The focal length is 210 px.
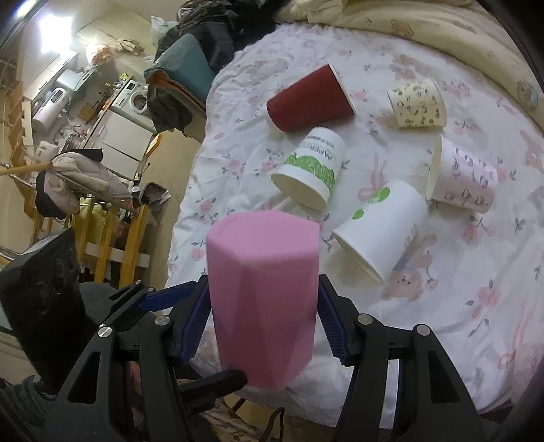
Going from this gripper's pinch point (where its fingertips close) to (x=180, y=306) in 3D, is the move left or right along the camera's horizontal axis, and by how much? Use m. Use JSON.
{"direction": "left", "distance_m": 0.039}

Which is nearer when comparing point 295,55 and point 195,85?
point 295,55

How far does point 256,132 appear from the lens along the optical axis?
0.351m

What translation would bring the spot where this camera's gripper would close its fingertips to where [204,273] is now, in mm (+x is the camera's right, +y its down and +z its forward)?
(-85, 31, 157)

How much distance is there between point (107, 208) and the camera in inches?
60.95

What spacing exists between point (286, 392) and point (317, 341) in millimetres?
70

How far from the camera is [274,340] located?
0.094m

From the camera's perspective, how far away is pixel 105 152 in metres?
1.749

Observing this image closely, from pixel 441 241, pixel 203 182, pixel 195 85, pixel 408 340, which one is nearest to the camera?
pixel 408 340

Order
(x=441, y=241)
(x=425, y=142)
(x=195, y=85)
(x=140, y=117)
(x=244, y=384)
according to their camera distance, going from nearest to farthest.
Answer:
(x=244, y=384) → (x=441, y=241) → (x=425, y=142) → (x=195, y=85) → (x=140, y=117)

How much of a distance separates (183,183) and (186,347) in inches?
58.14

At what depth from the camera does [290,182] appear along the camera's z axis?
216mm

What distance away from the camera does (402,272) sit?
0.167 meters

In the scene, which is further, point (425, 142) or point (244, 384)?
point (425, 142)

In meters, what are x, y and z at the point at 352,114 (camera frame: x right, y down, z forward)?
(0.131, -0.164, 0.257)

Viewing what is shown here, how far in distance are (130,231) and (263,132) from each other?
4.770ft

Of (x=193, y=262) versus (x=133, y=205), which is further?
(x=133, y=205)

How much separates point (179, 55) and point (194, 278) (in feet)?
1.958

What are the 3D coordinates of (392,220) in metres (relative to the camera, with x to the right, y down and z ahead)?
(0.104, -0.004, 0.146)

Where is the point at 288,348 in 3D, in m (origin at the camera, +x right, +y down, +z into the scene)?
(0.014, 0.065, 0.098)

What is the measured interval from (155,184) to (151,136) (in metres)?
1.385

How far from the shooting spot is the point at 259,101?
0.386 metres

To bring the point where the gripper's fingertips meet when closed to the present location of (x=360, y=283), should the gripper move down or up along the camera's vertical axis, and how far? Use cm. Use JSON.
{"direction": "down", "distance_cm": 2.1}

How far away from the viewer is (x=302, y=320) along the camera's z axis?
0.098 m

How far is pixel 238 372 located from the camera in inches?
3.68

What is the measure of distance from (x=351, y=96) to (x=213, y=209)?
299 millimetres

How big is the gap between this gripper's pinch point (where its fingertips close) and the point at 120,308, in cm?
12.6
